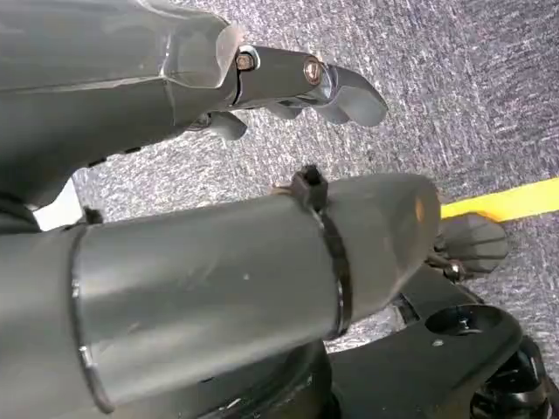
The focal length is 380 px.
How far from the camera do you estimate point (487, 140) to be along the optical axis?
53.2 cm

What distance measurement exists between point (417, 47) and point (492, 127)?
0.17 metres

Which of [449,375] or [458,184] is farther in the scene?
[458,184]

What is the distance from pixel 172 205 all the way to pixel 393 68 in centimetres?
58.0

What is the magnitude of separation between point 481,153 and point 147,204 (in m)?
0.76

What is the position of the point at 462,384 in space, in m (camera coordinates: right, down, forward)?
(0.087, 0.083, 0.172)

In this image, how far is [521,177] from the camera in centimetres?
51.6

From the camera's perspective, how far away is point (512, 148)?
1.694 feet

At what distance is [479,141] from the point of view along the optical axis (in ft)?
1.76

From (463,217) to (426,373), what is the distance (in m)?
0.43

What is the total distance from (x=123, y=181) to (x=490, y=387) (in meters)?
0.95

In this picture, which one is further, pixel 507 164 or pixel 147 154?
pixel 147 154

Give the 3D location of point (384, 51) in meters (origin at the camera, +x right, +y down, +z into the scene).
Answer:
(0.168, -0.252, 0.591)

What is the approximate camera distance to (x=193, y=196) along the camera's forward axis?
0.86 metres

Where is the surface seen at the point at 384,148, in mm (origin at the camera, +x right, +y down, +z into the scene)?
(175, -101, 614)

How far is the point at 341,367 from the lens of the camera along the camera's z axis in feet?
0.69

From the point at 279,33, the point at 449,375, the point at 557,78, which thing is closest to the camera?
the point at 449,375

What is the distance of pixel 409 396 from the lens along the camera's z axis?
169mm

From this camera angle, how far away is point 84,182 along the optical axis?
3.527 feet

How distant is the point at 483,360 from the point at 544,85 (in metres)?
0.46

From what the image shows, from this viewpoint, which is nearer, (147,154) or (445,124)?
(445,124)

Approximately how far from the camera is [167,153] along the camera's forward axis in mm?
883

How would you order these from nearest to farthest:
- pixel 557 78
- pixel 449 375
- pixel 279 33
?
1. pixel 449 375
2. pixel 557 78
3. pixel 279 33
